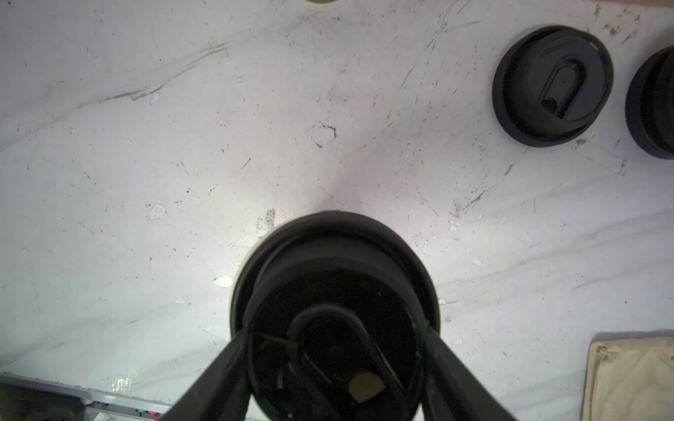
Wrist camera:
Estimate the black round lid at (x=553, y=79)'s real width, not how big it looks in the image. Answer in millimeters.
84 millimetres
